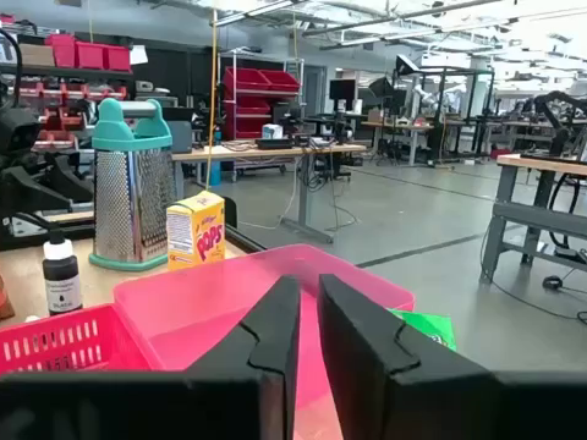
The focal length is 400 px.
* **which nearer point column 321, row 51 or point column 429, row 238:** Point column 429, row 238
